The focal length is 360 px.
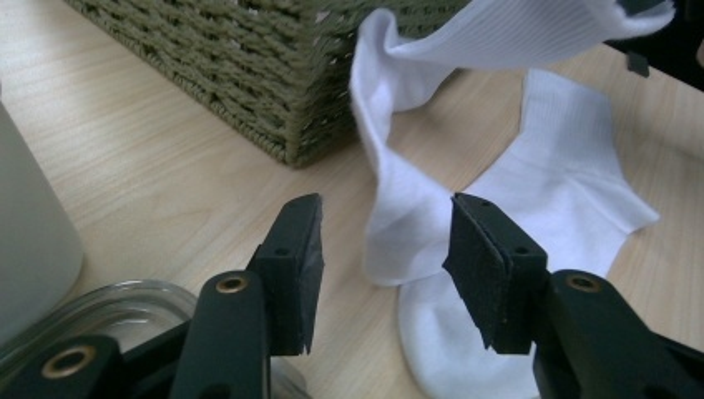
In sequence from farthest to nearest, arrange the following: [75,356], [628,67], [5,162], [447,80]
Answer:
[628,67] > [447,80] > [5,162] > [75,356]

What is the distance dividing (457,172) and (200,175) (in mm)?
139

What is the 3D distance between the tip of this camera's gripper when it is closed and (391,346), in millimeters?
57

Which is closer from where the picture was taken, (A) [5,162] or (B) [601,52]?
(A) [5,162]

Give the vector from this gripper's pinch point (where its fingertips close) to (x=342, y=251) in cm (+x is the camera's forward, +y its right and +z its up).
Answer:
(4.8, -1.4, -1.6)

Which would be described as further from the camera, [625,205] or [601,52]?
[601,52]

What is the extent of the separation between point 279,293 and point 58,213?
90 millimetres

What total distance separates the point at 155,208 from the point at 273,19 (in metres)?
0.093

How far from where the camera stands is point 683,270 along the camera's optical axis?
20.1cm

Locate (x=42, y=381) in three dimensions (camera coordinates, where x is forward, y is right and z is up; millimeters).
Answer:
(45, -39, -23)

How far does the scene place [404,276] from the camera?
0.153 meters

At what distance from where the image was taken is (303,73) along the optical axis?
0.463 ft

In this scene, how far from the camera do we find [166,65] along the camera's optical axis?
198mm

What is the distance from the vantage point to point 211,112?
0.197 m

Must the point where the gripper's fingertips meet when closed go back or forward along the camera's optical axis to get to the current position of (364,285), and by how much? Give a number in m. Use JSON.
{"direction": "forward", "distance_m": 0.041}

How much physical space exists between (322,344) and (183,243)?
2.76 inches

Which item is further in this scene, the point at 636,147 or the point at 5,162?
the point at 636,147

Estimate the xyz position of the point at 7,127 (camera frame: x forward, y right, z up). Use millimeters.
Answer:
(83, -80, 17)

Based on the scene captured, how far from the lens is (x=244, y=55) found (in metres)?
0.156

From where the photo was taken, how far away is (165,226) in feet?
0.494

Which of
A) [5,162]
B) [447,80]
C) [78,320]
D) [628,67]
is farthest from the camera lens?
[628,67]

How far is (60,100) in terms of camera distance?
180 millimetres

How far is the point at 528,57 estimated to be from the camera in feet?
0.509

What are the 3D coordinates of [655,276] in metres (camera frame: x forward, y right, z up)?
(0.194, 0.164, -0.042)

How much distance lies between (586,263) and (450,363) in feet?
0.319

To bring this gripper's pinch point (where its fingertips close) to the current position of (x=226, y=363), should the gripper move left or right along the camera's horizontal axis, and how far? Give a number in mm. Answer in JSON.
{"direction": "left", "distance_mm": 26}

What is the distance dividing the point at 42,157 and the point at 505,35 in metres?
0.206
